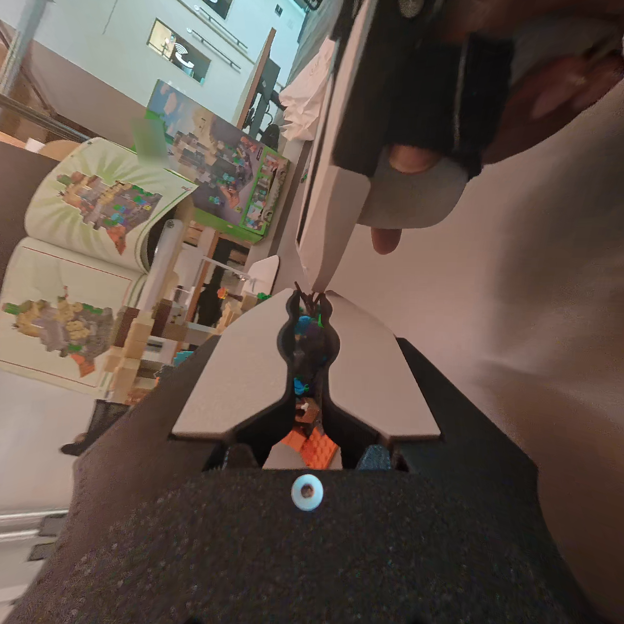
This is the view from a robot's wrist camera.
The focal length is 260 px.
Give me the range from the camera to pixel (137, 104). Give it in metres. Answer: It's roughly 3.678 m from the lens.
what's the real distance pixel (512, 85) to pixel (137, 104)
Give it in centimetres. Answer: Roughly 522.1 cm.
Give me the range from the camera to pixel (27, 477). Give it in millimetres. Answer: Around 3515 mm.
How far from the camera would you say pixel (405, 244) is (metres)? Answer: About 0.222 m.
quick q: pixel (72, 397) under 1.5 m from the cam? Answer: No
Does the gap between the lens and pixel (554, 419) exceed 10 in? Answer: No
